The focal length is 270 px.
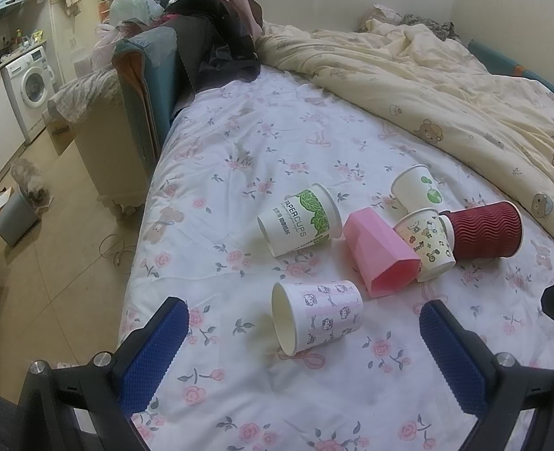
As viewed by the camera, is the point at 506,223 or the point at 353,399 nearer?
the point at 353,399

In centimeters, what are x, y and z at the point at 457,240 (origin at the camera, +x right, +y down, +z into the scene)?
(22.6, 1.9, 28.9)

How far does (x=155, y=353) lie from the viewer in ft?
0.269

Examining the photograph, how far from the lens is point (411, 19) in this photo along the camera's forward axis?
1086 mm

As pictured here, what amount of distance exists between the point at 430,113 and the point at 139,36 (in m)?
0.612

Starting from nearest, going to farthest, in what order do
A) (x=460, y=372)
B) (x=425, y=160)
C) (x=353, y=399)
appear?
(x=460, y=372)
(x=353, y=399)
(x=425, y=160)

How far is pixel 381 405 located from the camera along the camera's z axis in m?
0.206

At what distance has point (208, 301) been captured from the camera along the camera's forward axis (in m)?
0.280

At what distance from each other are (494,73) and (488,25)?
0.404 metres

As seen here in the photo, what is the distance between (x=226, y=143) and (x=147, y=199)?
17.3cm

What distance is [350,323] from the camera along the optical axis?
228mm

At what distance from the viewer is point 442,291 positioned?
28.8cm

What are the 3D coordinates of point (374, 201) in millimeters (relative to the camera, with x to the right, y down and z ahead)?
(149, -36, 401)

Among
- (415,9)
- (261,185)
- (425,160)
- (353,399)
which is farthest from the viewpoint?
(415,9)

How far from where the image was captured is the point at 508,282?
287 millimetres

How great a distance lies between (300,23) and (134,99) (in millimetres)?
1279

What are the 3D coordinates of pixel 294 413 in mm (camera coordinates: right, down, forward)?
(12, 168, 203)

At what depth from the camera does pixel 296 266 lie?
319 millimetres

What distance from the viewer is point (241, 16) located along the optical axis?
930 mm

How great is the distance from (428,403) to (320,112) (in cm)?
58.3

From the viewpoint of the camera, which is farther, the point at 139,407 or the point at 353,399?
the point at 353,399

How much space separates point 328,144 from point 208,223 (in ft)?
0.931

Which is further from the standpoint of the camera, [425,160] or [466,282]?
[425,160]
